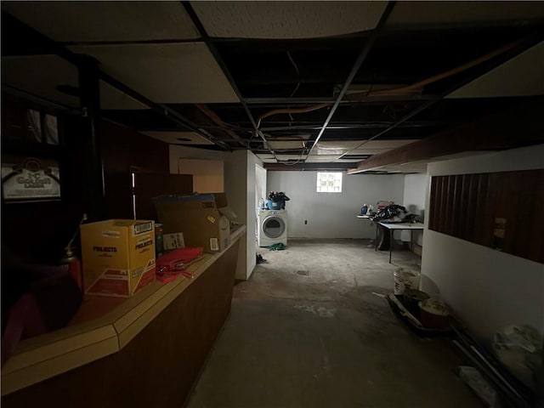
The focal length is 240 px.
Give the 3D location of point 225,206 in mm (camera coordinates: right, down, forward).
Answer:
(-401, 26, 2066)

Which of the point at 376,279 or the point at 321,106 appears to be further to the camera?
the point at 376,279

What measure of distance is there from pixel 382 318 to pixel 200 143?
118 inches

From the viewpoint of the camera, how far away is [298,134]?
8.00 feet

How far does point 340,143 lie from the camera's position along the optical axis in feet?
9.18

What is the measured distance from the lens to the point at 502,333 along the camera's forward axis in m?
1.78

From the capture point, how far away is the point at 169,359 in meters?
1.29

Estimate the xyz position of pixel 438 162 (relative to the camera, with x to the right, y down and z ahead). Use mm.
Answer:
(2028, -503, 2916)

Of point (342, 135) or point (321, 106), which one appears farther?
point (342, 135)

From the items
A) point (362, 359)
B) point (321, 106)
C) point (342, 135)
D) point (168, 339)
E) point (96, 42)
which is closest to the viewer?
point (96, 42)

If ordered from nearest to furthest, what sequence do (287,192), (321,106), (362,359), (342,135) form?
(321,106)
(362,359)
(342,135)
(287,192)

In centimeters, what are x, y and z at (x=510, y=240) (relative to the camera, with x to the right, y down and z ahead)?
(192, 29, 192)

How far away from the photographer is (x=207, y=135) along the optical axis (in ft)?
8.27

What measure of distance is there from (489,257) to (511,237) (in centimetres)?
30

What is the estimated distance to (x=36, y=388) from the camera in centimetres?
67

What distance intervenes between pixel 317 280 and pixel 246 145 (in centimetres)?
237

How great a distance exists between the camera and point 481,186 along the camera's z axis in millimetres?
2232

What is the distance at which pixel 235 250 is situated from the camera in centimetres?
248

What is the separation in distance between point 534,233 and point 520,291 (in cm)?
46

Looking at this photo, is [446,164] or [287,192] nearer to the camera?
[446,164]

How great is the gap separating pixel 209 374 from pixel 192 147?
2.65 m

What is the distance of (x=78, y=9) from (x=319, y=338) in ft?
8.97

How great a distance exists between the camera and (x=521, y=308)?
182cm
